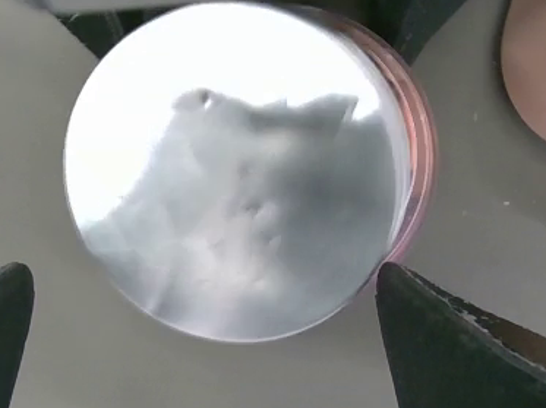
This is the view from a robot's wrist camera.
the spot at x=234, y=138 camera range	12.7 centimetres
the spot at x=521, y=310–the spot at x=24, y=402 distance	19.9 centimetres
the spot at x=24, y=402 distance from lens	22.3 centimetres
